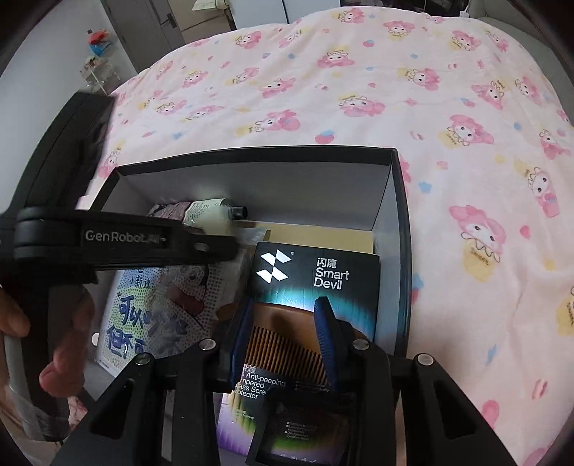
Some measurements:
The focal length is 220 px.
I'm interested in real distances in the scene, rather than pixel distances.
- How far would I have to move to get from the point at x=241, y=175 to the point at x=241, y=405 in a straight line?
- Roughly 185 mm.
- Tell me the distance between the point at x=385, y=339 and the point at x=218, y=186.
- Roughly 184 mm.
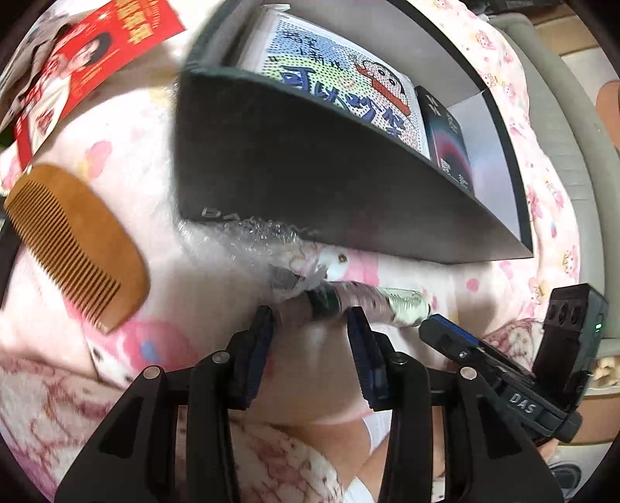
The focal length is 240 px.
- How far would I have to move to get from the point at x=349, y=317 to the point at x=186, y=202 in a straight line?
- Roughly 94 mm.
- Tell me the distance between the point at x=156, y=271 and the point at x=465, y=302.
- Roughly 291 mm.
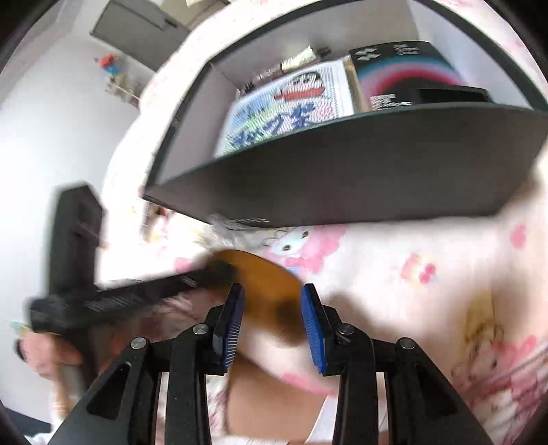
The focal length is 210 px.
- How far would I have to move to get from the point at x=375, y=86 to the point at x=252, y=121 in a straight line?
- Roughly 132 mm.
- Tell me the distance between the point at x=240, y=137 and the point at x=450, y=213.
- Roughly 211 mm.
